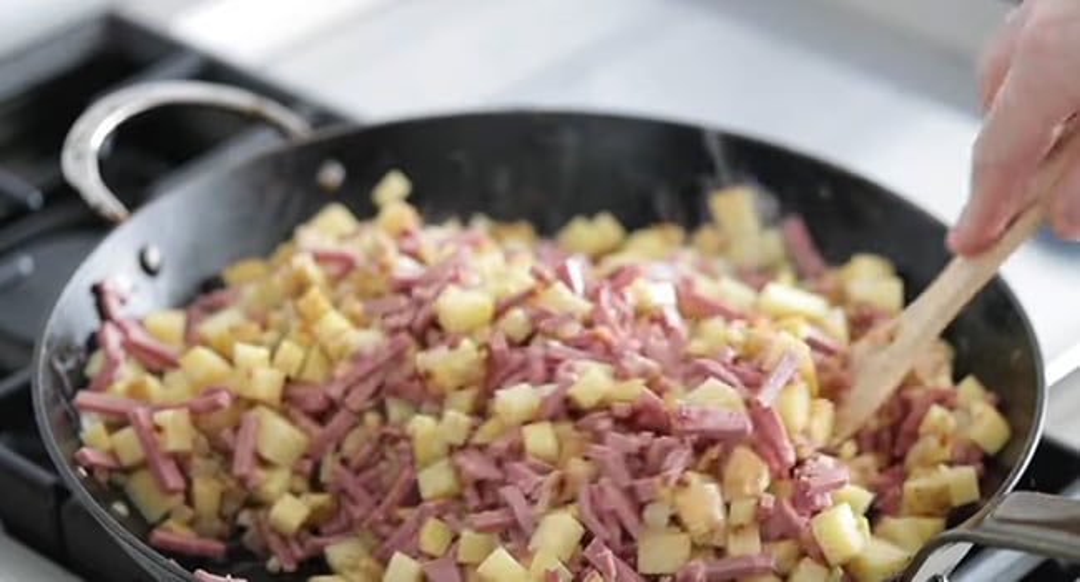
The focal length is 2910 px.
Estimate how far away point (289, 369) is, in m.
0.93
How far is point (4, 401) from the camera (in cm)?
94.7
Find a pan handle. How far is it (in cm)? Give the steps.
Location: (147, 100)
Endpoints: (60, 157), (279, 103)
Span in the image = √((279 - 60)² + (157 - 103)²) = 226 px
Actual span ≈ 7.9 cm
Distance = focal length · actual span / span in the image = 2910 · 7.9 / 226 = 101.7 cm
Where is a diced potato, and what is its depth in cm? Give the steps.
Location: (791, 301)
Endpoints: (758, 296), (828, 308)
Span in the image = √((828 - 758)² + (308 - 296)²) = 71 px
Actual span ≈ 2.3 cm
Distance = focal length · actual span / span in the image = 2910 · 2.3 / 71 = 94.3 cm
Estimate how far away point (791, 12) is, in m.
1.22
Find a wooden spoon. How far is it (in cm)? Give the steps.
Location: (932, 311)
Endpoints: (833, 441), (1075, 145)
Span in the image = √((1075 - 833)² + (441 - 145)²) = 382 px
Actual span ≈ 11.8 cm
Distance = focal length · actual span / span in the image = 2910 · 11.8 / 382 = 89.9 cm
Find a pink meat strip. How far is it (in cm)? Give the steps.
Location: (155, 453)
Endpoints: (133, 409), (176, 493)
Span in the image = √((176 - 133)² + (493 - 409)²) = 94 px
Actual span ≈ 2.9 cm
Distance = focal length · actual span / span in the image = 2910 · 2.9 / 94 = 89.8 cm
